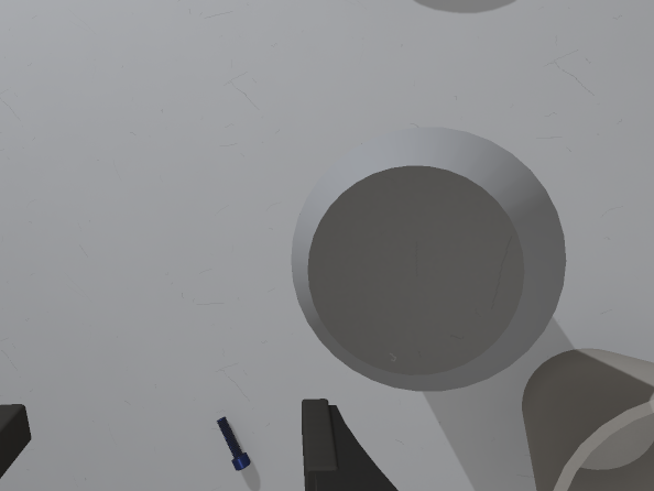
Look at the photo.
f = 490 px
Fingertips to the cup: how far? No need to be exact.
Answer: 22 centimeters.
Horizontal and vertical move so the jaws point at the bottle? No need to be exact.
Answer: Shift 5 centimeters right and 5 centimeters up.
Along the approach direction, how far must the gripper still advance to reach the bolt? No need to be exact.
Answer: The bolt: 13 centimeters.
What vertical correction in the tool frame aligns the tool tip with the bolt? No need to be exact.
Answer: Move 11 centimeters down.
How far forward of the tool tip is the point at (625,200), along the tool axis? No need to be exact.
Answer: That'd be 12 centimeters.
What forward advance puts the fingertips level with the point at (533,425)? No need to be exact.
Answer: Around 6 centimeters forward.
